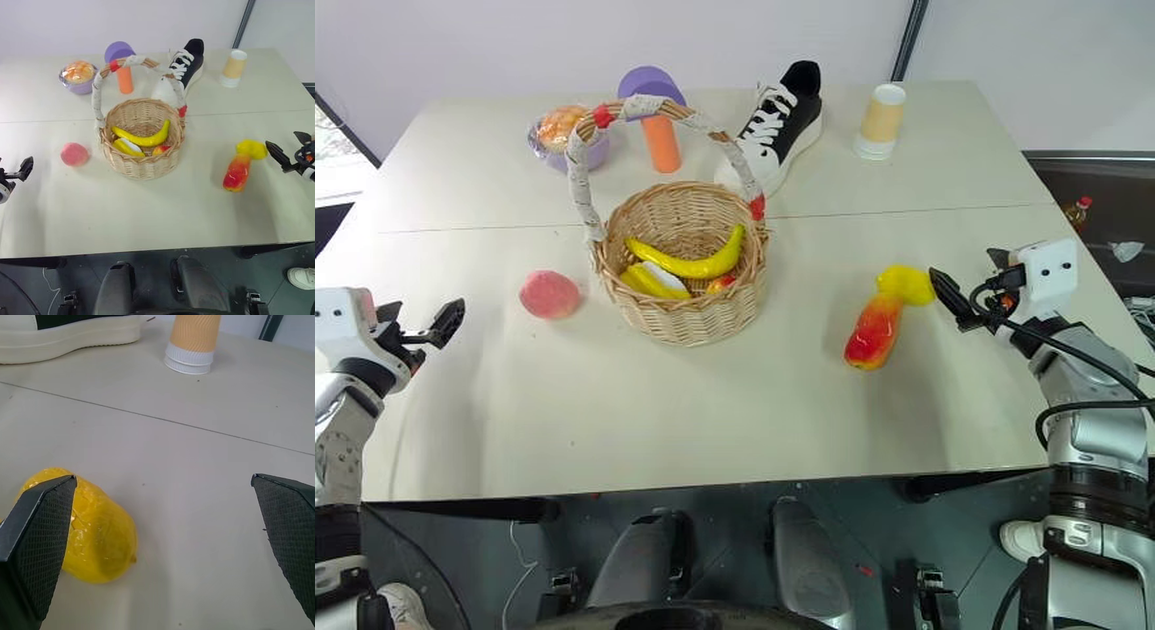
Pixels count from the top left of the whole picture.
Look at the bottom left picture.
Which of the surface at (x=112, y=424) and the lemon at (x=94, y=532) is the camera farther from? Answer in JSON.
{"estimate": "surface at (x=112, y=424)"}
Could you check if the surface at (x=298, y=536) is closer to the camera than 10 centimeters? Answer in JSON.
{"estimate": true}
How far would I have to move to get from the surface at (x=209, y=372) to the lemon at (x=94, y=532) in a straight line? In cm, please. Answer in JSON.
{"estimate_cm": 34.6}
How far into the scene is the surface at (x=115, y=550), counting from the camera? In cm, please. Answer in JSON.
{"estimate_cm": 13.0}
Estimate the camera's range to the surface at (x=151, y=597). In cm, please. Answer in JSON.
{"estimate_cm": 14.0}
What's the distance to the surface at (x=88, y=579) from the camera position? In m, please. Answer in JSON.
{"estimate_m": 0.130}
